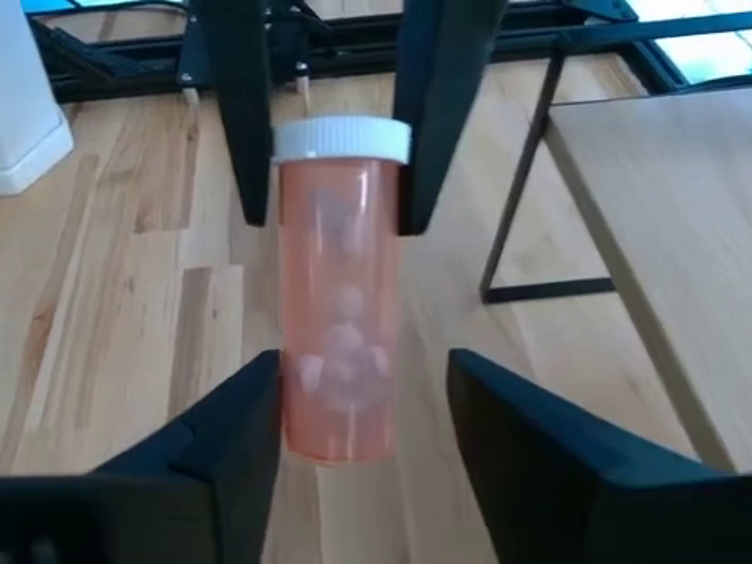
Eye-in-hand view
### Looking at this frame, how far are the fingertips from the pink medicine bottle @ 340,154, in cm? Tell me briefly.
The gap between the jaw tips and the pink medicine bottle @ 340,154 is about 4.6 cm.

